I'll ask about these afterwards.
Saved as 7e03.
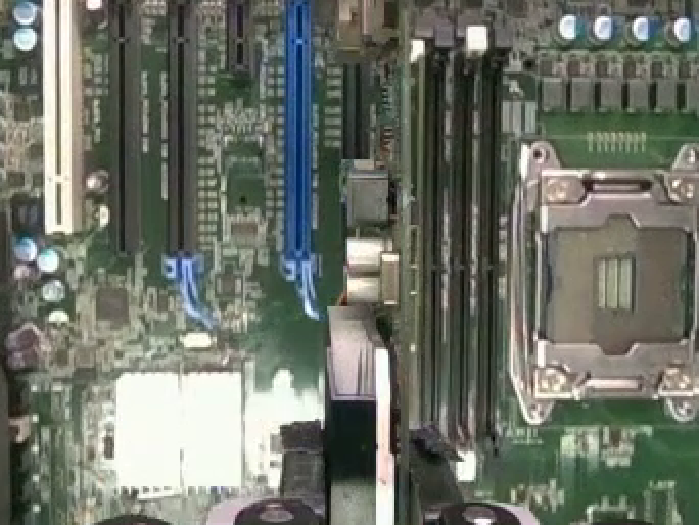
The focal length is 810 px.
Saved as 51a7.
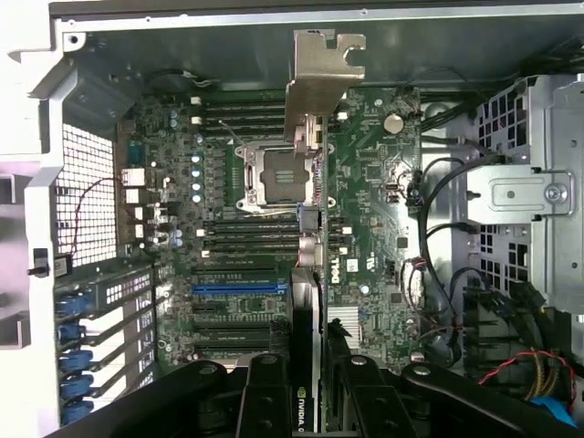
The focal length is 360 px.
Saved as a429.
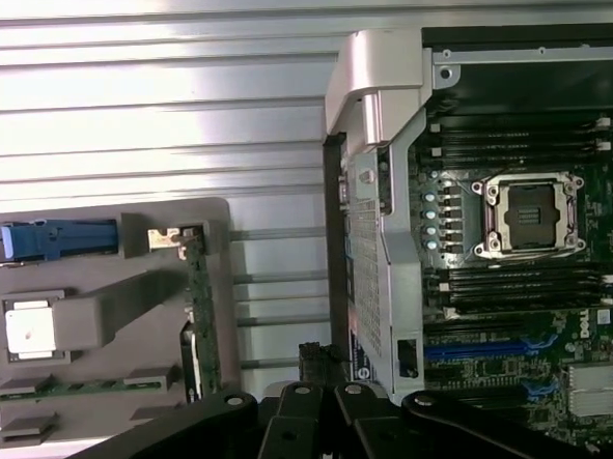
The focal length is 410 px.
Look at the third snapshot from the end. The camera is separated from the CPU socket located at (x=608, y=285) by 30 cm.
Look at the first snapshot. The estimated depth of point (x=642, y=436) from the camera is 31 cm.
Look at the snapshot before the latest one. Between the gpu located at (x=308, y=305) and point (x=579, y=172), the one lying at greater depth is point (x=579, y=172).
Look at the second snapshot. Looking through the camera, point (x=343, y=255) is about 38 cm away.
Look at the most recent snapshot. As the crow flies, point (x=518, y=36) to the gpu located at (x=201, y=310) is 26 cm.
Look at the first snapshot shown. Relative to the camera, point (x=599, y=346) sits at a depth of 30 cm.
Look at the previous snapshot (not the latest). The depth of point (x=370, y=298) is 38 cm.
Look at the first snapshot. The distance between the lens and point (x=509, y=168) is 29 cm.
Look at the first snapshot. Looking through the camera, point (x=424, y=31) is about 28 cm away.
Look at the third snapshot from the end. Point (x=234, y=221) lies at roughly 29 cm from the camera.
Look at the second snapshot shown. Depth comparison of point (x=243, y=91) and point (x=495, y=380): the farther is point (x=243, y=91).
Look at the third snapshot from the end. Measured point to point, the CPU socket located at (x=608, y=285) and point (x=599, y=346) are 2 cm apart.
